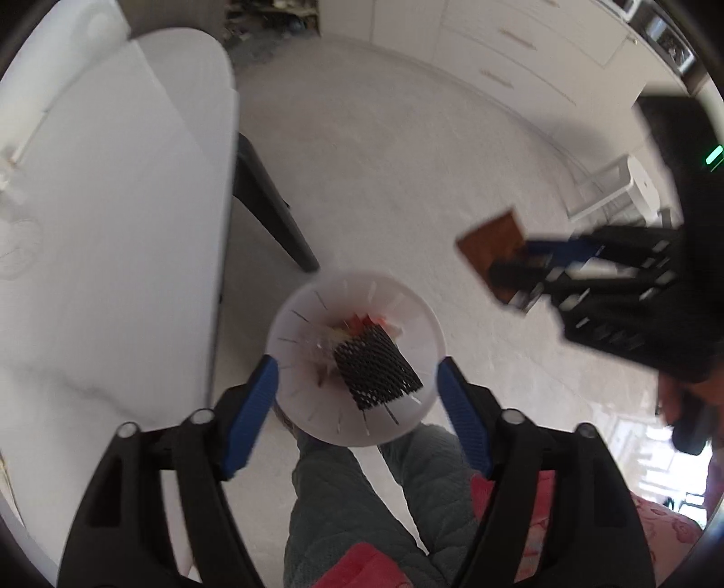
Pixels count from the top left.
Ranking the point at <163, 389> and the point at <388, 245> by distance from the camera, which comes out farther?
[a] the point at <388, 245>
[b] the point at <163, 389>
a
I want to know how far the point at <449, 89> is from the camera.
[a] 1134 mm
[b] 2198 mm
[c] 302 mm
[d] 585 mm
a
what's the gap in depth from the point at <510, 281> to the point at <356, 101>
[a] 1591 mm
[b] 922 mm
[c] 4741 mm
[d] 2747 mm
b
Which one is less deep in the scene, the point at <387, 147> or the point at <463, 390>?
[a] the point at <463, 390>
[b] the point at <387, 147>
a
